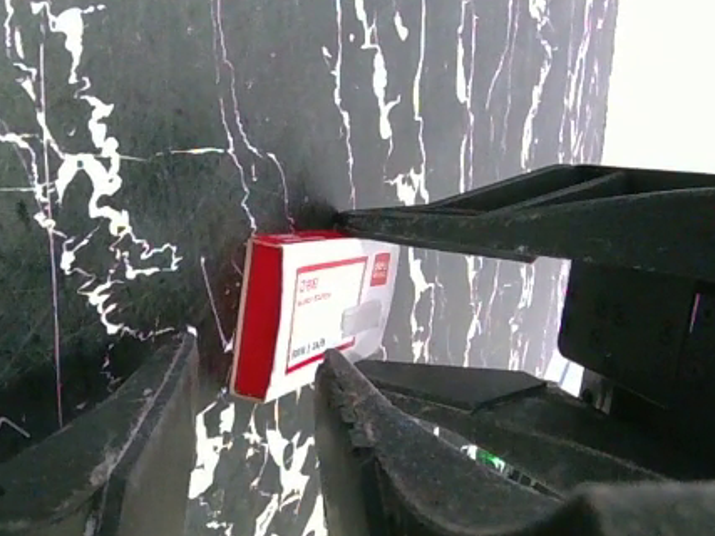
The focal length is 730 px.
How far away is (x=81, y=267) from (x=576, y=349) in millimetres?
159

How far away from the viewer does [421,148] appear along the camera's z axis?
26.3 centimetres

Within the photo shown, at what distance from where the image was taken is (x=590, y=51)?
0.51 m

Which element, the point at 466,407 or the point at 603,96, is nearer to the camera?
the point at 466,407

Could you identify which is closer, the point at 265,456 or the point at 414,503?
the point at 414,503

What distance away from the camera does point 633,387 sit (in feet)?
0.68

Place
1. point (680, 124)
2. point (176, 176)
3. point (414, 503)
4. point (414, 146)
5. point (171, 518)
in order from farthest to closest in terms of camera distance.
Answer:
1. point (680, 124)
2. point (414, 146)
3. point (176, 176)
4. point (171, 518)
5. point (414, 503)

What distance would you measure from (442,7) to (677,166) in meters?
0.51

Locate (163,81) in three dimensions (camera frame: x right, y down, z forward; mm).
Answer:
(-37, -35, 134)

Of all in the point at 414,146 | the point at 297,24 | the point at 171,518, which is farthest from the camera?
the point at 414,146

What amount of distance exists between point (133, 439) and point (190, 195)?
70 mm

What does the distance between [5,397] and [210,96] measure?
7.2 centimetres

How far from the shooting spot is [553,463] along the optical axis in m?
0.18

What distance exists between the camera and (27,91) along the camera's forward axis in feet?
0.35

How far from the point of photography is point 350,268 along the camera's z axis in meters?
0.20

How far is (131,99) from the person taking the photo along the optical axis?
12.7 cm

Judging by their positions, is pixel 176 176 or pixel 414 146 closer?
pixel 176 176

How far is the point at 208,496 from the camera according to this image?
6.98 inches

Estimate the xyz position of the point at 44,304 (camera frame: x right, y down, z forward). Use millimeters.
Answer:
(-53, 6, 117)

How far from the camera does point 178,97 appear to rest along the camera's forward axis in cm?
13.8

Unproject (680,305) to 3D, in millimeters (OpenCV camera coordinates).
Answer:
(81, 10, 195)

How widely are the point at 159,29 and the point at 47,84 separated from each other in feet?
0.09

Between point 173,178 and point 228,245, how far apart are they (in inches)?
1.05
